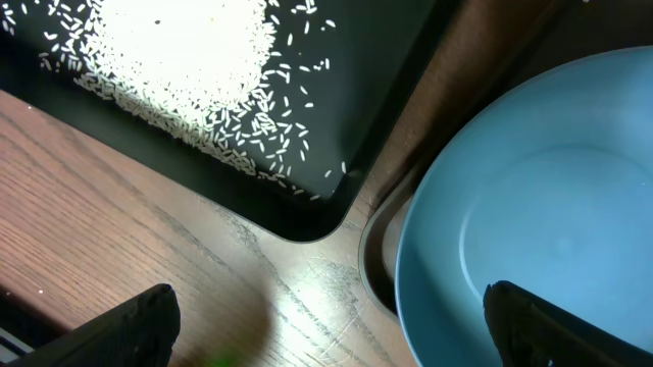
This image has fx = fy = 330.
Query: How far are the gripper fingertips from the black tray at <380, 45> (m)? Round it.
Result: About 0.15 m.
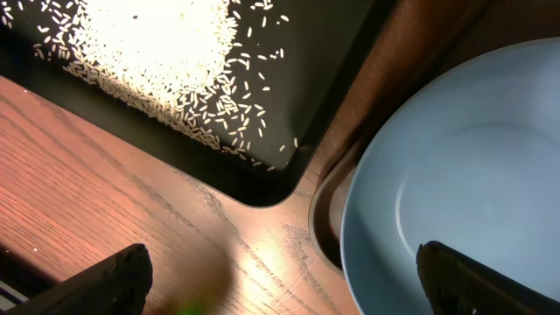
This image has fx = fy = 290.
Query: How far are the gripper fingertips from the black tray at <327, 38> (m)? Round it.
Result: About 0.14 m.
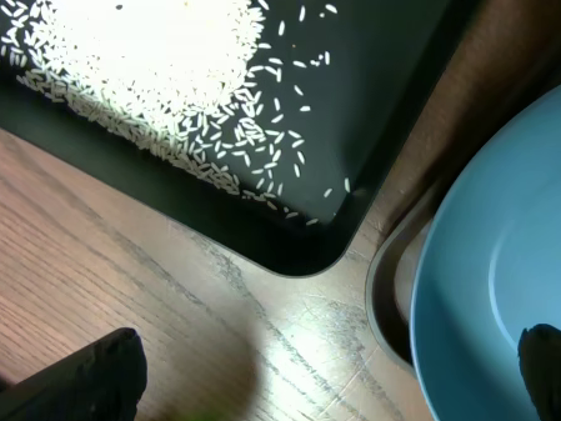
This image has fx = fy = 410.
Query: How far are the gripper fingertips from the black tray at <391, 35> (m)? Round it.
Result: About 0.15 m.
